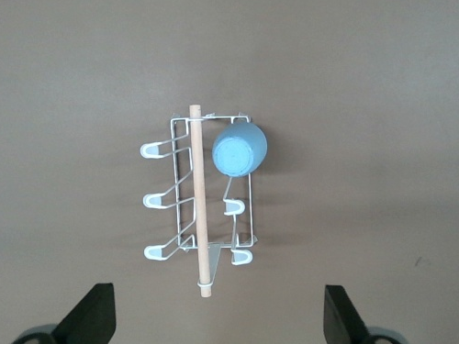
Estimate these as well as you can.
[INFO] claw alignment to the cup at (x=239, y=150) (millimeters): right: 7, up: 63
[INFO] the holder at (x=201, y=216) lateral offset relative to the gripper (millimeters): left: 41
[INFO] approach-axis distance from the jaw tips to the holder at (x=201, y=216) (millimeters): 287
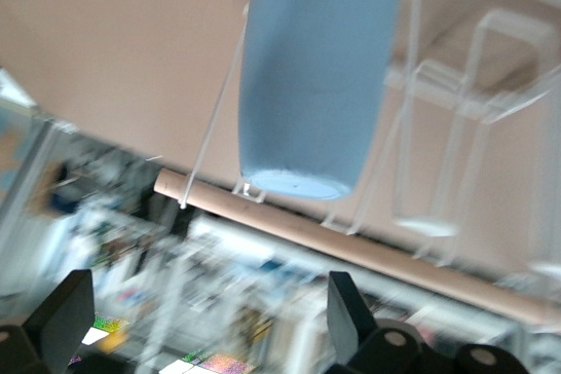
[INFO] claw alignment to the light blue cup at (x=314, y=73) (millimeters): right: 43, up: 91
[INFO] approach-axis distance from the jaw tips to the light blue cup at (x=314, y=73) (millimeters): 9
